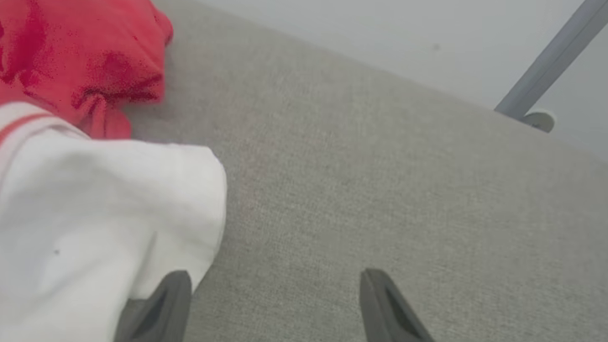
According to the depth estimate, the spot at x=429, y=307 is 20 centimetres from the camera.
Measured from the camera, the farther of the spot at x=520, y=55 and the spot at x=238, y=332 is the spot at x=520, y=55.
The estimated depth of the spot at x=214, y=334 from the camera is 16 centimetres.
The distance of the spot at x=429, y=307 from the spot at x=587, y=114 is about 43 centimetres.
